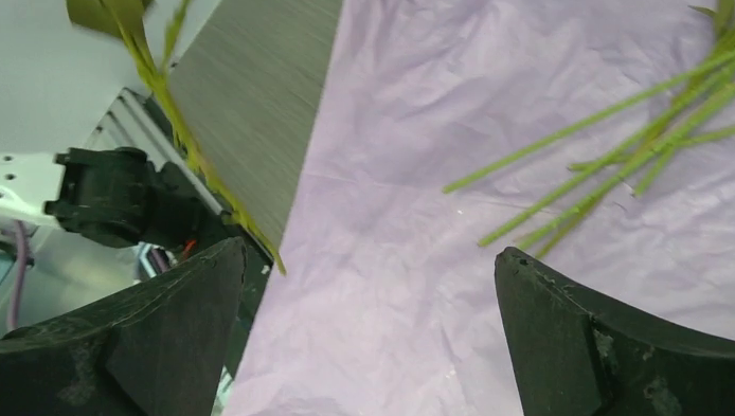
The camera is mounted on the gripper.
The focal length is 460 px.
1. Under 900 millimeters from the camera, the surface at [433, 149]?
Yep.
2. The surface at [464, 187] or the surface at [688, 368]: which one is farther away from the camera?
The surface at [464, 187].
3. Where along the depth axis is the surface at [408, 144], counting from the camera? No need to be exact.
421 millimeters.
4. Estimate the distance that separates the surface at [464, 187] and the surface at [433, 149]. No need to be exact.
48 millimeters.
